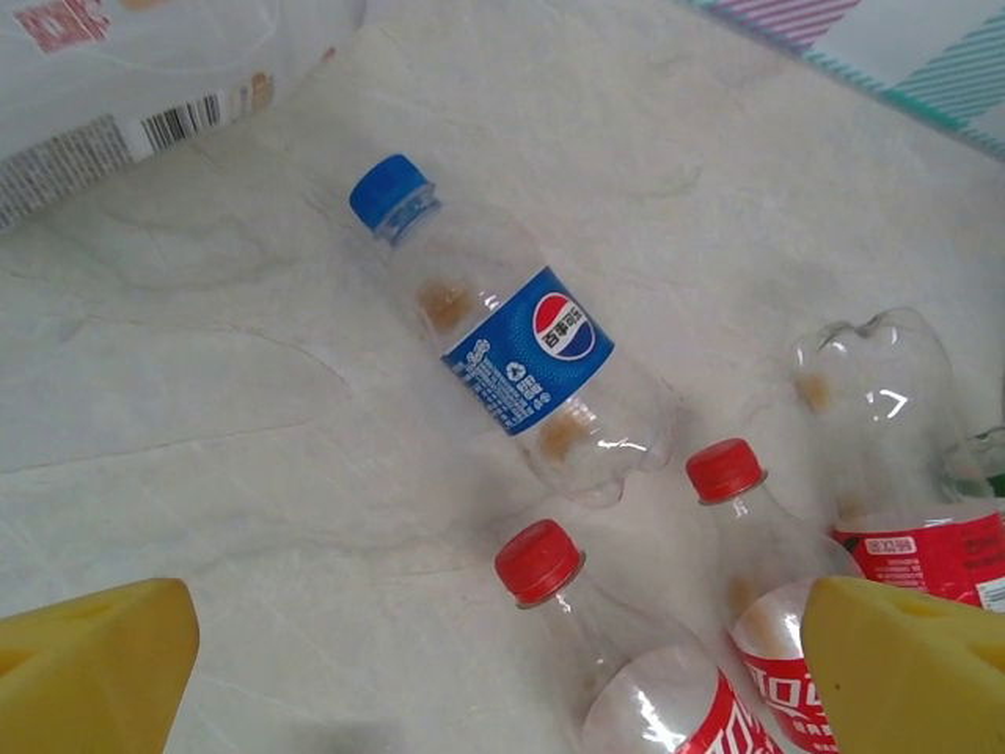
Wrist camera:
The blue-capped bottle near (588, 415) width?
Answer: around 5.3 centimeters
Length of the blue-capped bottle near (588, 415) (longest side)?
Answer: around 15.1 centimeters
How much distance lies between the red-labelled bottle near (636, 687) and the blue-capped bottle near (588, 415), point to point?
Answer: around 9.8 centimeters
